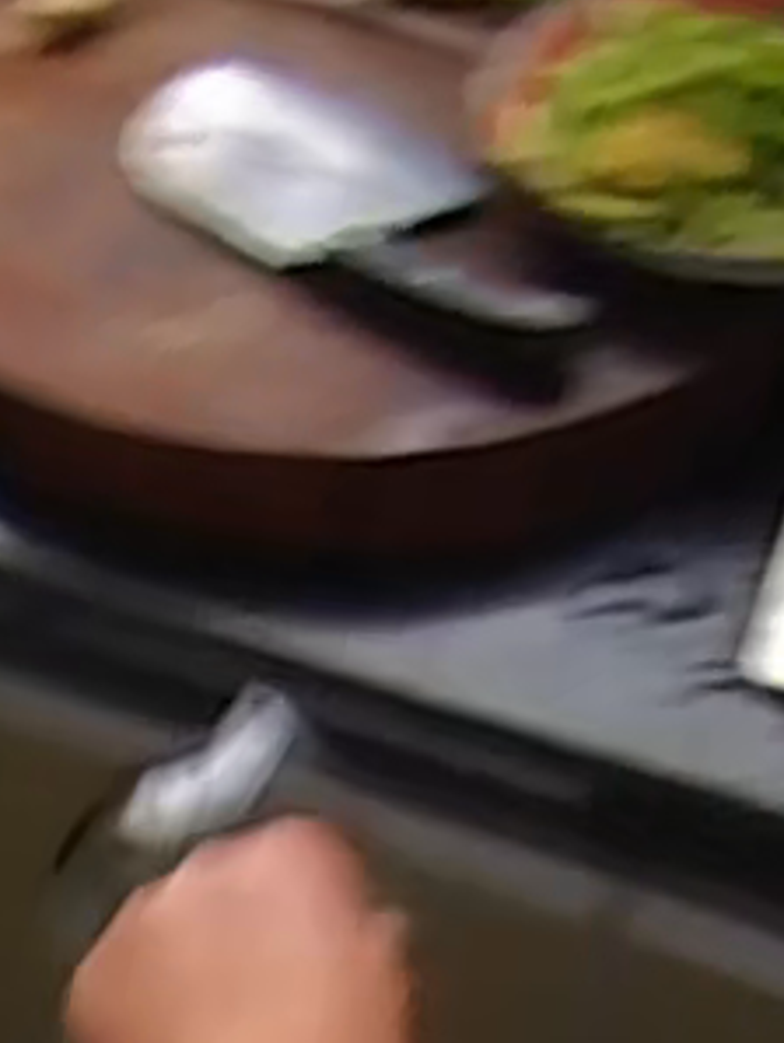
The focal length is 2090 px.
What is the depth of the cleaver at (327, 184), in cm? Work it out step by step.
Edge pixels: (123, 128), (593, 307)
Real size ≈ 21.1 cm
Size in the image = √((593 - 123)² + (307 - 128)²) = 503 px
Distance from the camera = focal length · real size / size in the image = 2090 · 21.1 / 503 = 87.7 cm
